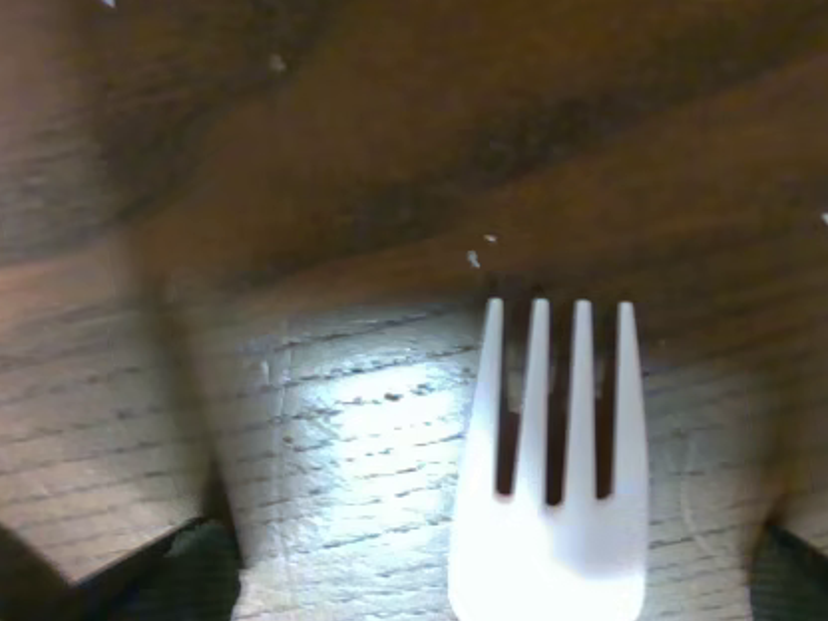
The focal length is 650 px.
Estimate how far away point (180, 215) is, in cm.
7.3
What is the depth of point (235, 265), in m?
0.076
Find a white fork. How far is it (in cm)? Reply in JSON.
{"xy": [544, 560], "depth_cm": 8.5}
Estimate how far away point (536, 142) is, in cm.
6.9
